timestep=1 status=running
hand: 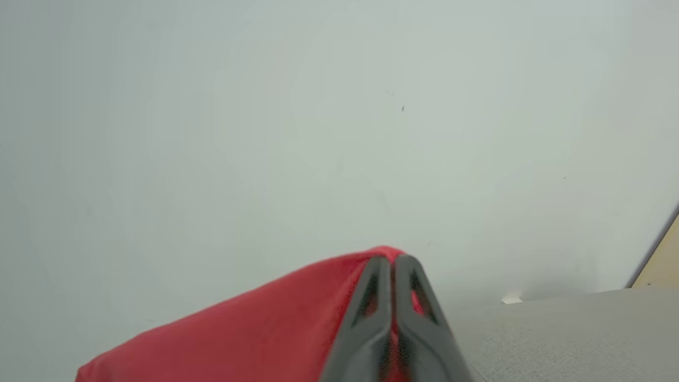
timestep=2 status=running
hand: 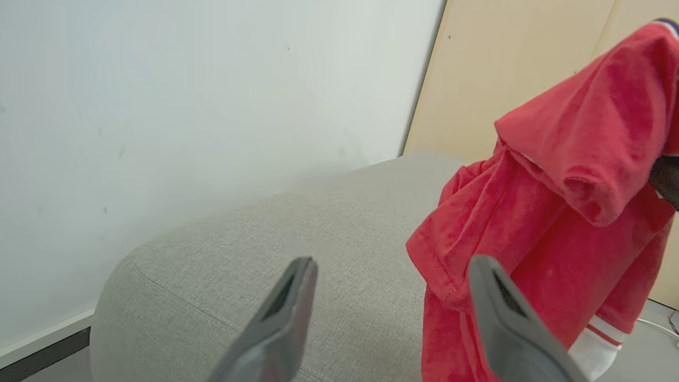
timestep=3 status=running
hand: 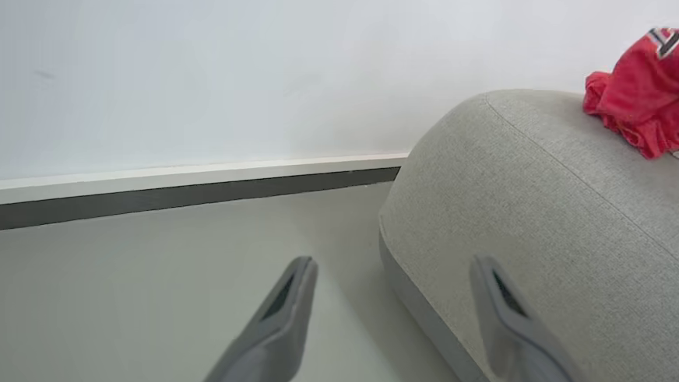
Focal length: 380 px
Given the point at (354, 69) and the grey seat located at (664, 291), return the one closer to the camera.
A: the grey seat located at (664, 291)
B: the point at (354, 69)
A
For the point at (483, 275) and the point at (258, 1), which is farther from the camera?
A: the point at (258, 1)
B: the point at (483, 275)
A
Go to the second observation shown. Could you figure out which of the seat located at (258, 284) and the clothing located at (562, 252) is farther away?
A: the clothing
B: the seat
B
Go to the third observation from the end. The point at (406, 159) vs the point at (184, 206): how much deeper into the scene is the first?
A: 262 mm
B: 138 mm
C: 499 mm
B
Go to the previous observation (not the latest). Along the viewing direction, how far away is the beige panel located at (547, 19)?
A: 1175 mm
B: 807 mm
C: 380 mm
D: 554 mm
A
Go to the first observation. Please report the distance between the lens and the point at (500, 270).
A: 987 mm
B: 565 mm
A
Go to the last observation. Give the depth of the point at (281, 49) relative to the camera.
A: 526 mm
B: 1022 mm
A
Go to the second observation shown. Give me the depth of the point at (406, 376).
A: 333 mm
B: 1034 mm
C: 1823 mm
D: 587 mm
A
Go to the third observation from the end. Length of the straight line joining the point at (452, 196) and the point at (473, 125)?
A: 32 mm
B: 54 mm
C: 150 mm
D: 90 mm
C
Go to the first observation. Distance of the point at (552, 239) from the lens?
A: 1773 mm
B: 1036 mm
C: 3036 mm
B
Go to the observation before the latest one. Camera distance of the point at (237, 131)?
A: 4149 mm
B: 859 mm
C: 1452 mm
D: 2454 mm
B
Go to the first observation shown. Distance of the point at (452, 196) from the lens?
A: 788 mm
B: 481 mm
A
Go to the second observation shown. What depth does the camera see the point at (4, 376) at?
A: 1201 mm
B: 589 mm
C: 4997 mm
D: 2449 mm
B
